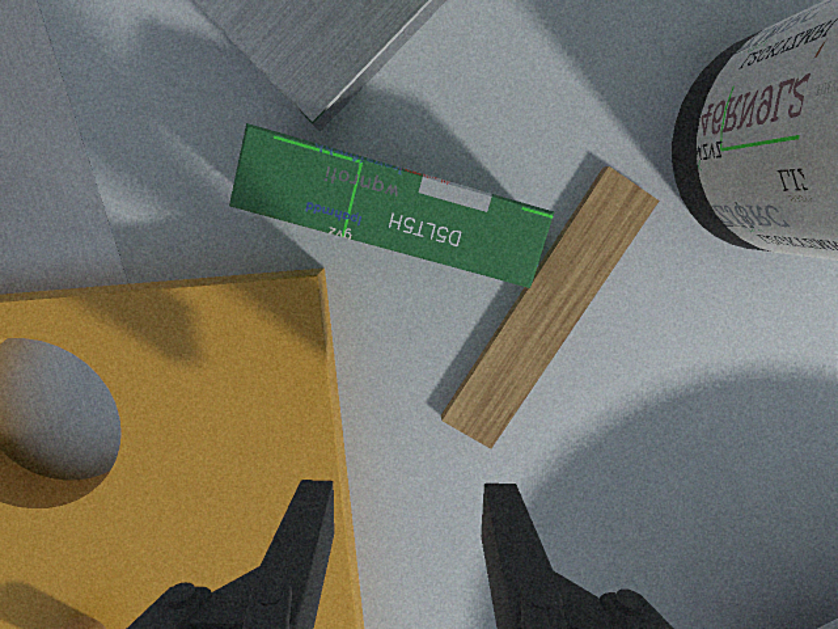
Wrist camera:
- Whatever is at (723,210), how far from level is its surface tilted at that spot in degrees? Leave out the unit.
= 90
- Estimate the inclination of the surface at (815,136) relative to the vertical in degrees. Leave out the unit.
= 0
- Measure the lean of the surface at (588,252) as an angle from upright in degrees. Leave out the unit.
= 90
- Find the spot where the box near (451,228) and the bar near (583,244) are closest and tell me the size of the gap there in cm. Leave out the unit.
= 0.8
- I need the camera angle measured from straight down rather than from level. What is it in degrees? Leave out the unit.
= 12
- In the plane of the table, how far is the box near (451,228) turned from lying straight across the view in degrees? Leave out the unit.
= 15
